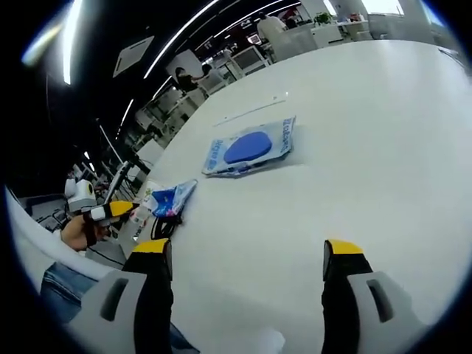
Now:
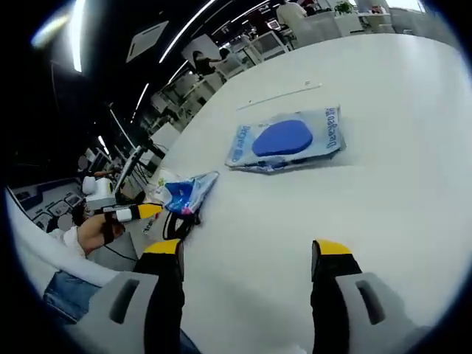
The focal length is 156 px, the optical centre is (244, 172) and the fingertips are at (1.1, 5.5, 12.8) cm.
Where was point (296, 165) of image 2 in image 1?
[257, 168]
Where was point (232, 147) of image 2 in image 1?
[208, 158]
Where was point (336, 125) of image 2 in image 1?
[289, 132]
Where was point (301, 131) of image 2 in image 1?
[262, 140]
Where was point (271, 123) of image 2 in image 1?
[240, 136]
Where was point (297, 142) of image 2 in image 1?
[258, 149]
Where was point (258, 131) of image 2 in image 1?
[229, 143]
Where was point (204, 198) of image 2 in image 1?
[185, 202]
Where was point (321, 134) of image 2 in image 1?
[278, 141]
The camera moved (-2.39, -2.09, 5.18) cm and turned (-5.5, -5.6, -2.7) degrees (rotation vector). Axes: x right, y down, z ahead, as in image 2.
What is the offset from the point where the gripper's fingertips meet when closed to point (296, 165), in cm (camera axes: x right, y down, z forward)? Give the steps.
In image 1: (257, 168)
Lens distortion: too large to triangulate
Depth ≈ 21.0 cm
Right of the camera ≈ 7.4 cm
Down from the camera ≈ -0.9 cm
Offset = (right, down, depth) − fingertips = (7.4, -0.9, 21.0) − (1.1, 5.5, 12.8) = (6.3, -6.4, 8.2) cm
Between the fingers? no
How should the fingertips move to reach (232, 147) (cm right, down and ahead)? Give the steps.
In image 1: (208, 158)
Lens distortion: small
Without the rotation = (208, 158) rotated by (5.5, 5.6, 2.7) degrees = (224, 142)
Shift in x = 224 − 232 = -8 px, too small to triangulate
Depth ≈ 30.9 cm
Right of the camera ≈ -2.3 cm
Down from the camera ≈ -4.8 cm
Offset = (right, down, depth) − fingertips = (-2.3, -4.8, 30.9) − (1.1, 5.5, 12.8) = (-3.4, -10.3, 18.1) cm
Between the fingers? no
